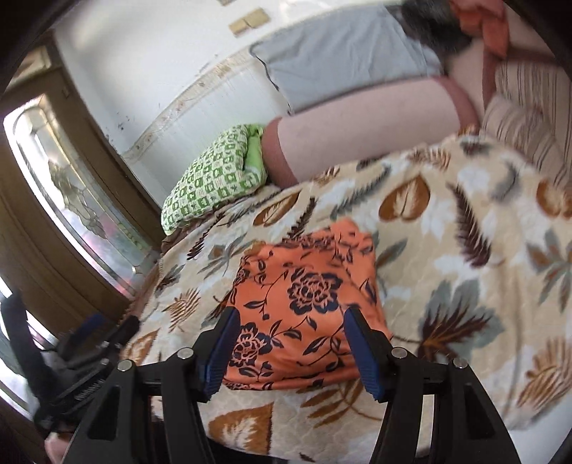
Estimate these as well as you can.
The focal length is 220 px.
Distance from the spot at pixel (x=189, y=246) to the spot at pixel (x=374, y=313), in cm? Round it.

67

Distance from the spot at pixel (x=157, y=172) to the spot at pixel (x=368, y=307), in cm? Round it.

139

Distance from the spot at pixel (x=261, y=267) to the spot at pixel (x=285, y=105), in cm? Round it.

77

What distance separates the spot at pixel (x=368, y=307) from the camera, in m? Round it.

0.24

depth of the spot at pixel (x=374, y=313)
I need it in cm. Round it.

23

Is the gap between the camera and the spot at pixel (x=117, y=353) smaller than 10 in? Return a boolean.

True

